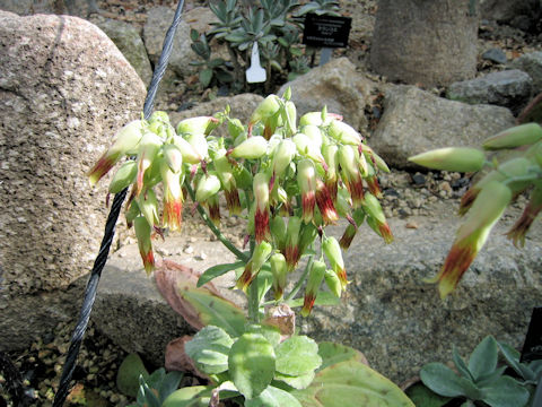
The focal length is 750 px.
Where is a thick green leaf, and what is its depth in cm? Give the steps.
Location: (216, 310)
Opposite edges: (180, 289), (243, 328)
Span in the image = √((243 − 180)² + (328 − 289)²) = 74 px
Physical span ≈ 5.3 cm
Distance = focal length × physical span ÷ span in the image = 750 × 5.3 ÷ 74 = 53.7 cm
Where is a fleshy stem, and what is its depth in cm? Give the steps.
Location: (253, 294)
Opposite edges: (251, 236), (254, 322)
Span in the image = √((254 − 251)² + (322 − 236)²) = 86 px
Physical span ≈ 5.7 cm
Distance = focal length × physical span ÷ span in the image = 750 × 5.7 ÷ 86 = 49.7 cm
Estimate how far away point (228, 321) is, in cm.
52.8
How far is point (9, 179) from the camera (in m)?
0.590
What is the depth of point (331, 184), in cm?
41.0
